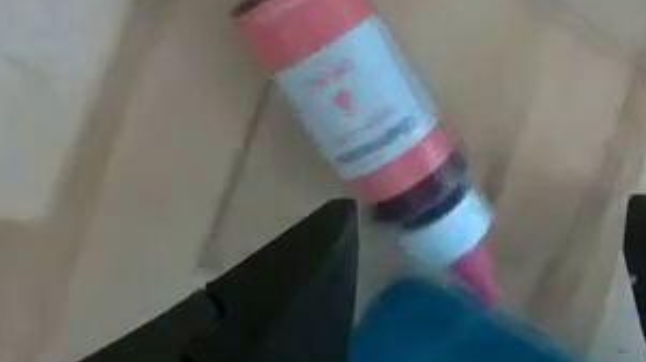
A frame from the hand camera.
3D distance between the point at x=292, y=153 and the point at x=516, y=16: 3.4 inches.
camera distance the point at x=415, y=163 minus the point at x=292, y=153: -1.3 inches.
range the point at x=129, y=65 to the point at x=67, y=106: 0.8 inches.
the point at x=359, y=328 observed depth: 9.1 inches.
